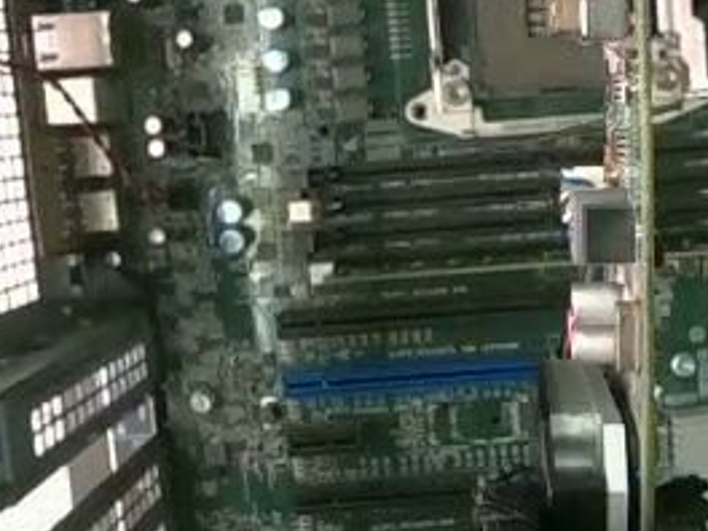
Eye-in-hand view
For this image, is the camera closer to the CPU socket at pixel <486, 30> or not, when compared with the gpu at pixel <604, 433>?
nope
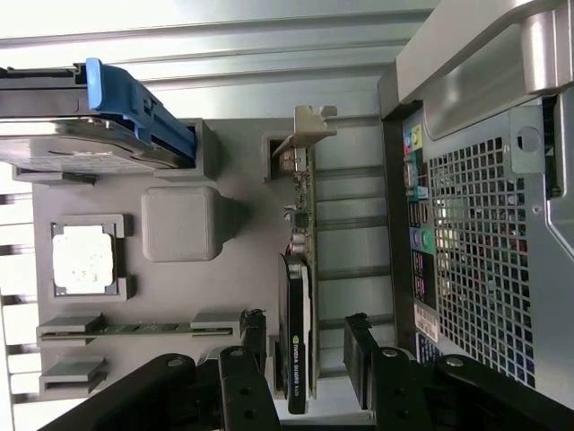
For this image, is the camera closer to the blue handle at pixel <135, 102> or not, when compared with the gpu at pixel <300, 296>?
yep
